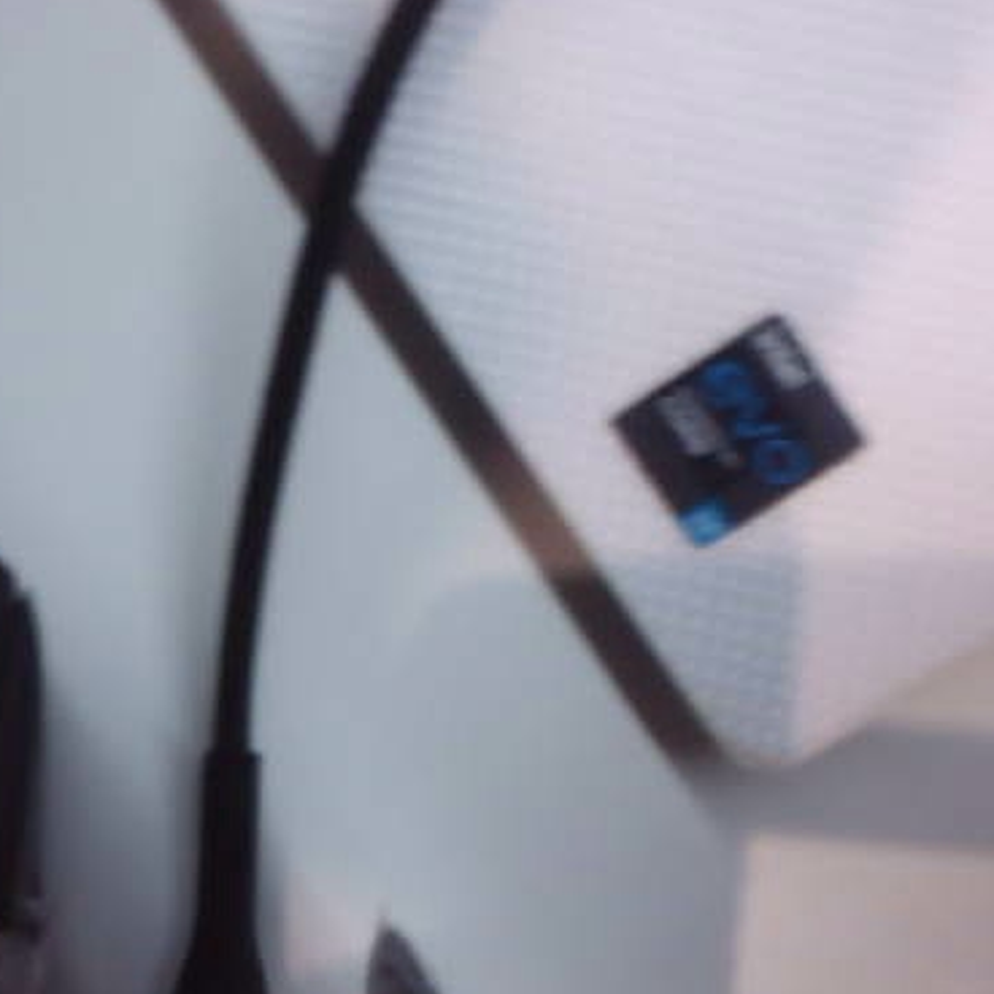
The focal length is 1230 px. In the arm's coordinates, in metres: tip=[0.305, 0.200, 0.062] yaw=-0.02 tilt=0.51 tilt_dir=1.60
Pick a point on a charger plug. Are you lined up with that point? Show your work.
Charger plug: pixel (217, 965)
Where the gripper would land: (231, 852)
Error right in the image ≈ -0.001 m
Error up in the image ≈ -0.010 m
Image right, in the arm's axes = (cos(yaw), sin(yaw)) = (cos(-0.02), sin(-0.02)) = (1.000, -0.020)
Image up, in the arm's axes = (-sin(yaw), cos(yaw)) = (0.020, 1.000)
Move = error right * image right + error up * image up = -0.001 * (1.000, -0.020) + (-0.010) * (0.020, 1.000) = (-0.001, -0.010) m
Goal = tip + move = (0.305, 0.200) + (-0.001, -0.010) = (0.304, 0.190) m
Distance to move = sqrt((-0.001)^2 + (-0.010)^2) = 0.010 m
Lined up (within 0.02 m)? 0.010 < 0.02, so yes
